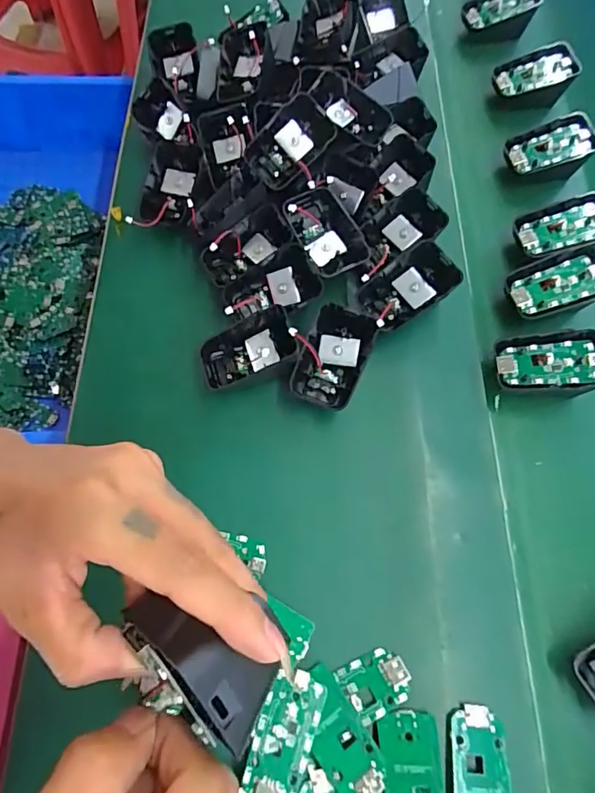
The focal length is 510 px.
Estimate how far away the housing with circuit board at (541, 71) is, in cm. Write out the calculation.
Endpoints: (494, 101), (580, 65)
True size ~ 8.9 cm
Size in the image = sqrt((580 - 494)**2 + (101 - 65)**2) = 93 px
Depth = focal length * true size / size in the image = 510 * 8.9 / 93 = 48.8 cm
